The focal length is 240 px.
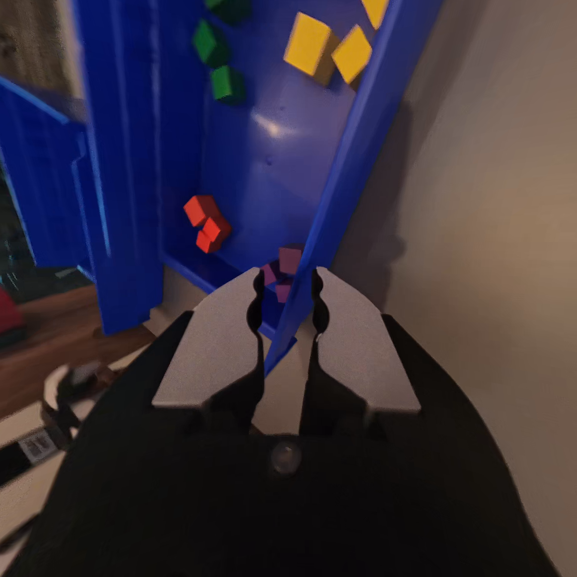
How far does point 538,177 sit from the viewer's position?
14.4cm

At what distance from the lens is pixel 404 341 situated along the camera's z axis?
0.269 feet

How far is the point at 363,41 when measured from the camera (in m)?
0.146

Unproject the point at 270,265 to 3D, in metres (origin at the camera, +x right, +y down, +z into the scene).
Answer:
(-0.019, -0.024, 0.249)

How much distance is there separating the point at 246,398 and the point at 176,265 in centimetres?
25.4

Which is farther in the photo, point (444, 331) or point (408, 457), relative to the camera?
point (444, 331)

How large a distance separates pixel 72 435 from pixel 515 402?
500mm

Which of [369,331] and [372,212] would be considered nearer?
[369,331]

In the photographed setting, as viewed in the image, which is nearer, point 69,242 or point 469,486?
point 469,486

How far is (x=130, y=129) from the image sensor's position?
8.22 inches

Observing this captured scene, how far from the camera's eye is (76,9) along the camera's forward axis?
0.511 feet

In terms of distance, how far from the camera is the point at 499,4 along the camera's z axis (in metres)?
0.130

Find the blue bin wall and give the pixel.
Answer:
[343, 187]

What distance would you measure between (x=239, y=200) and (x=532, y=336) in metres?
0.278

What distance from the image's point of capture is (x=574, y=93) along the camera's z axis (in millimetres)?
127

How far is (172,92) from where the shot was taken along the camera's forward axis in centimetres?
21.6

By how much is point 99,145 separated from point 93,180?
59 mm

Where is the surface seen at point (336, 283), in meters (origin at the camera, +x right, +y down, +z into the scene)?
(0.022, -0.002, 0.112)
